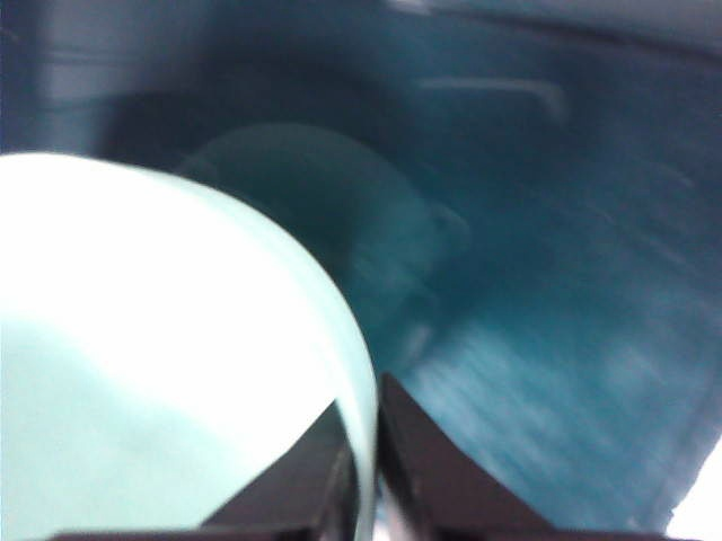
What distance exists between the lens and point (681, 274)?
0.124 metres

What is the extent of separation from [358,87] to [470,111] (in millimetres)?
28

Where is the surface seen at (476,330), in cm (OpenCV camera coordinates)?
(2.9, 1.7, 14.0)

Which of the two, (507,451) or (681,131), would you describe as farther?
(507,451)

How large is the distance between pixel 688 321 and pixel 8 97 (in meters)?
0.196

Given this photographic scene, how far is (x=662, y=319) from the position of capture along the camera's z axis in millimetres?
128

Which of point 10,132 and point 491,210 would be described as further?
point 10,132

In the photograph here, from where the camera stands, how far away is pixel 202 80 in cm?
13.4

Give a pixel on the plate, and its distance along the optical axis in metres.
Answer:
(203,327), 0.153 metres

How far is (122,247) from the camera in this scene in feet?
0.462

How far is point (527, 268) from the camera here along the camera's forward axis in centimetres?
13.2

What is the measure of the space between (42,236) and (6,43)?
5.9 cm

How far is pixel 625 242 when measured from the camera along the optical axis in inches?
4.90

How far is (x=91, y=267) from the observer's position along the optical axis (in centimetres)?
14.2

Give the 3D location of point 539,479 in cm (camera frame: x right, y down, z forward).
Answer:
(5.0, 6.2, 15.0)

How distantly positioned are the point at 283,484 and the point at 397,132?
87 mm

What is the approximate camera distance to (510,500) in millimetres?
72
